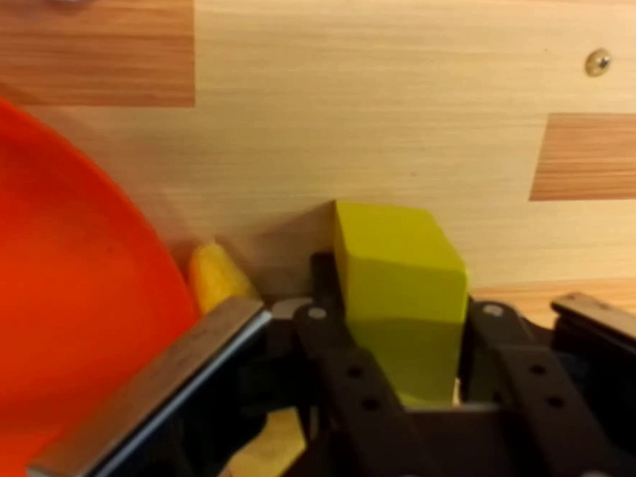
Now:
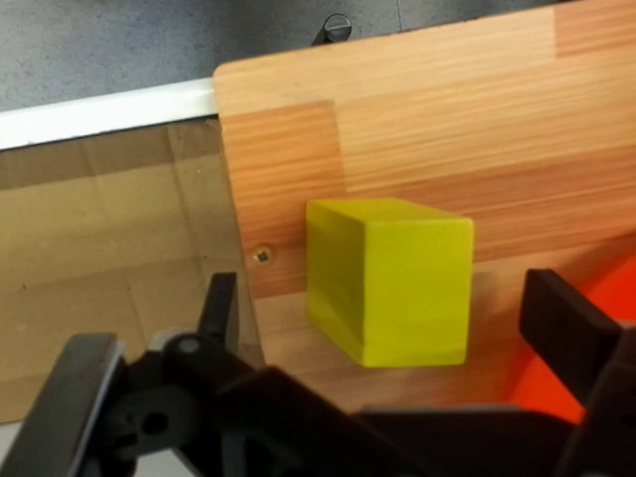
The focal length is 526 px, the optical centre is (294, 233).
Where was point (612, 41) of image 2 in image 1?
out of view
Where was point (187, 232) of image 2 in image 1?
out of view
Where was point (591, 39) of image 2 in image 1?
out of view
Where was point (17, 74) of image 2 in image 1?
out of view
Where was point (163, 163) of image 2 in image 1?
out of view
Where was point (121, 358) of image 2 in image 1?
on the gripper
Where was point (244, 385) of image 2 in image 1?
on the gripper
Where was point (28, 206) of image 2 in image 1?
out of view
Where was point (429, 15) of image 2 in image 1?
out of view
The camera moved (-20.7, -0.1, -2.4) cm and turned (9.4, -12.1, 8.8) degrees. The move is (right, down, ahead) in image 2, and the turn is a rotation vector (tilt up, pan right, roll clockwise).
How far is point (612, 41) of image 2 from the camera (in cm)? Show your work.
Same point in image 1: out of view, so can't triangulate
Depth ≈ 16.2 cm
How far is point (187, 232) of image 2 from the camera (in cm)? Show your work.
Same point in image 1: out of view, so can't triangulate
Depth ≈ 26.5 cm
